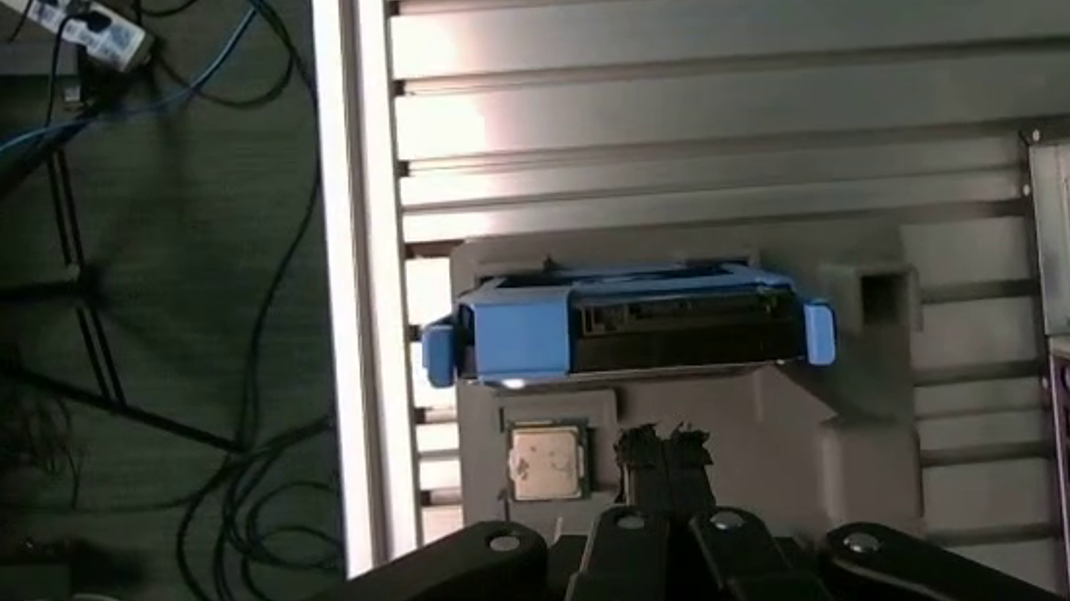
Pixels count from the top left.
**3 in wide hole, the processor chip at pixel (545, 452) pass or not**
Yes.

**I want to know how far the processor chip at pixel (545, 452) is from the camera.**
13.8 in.

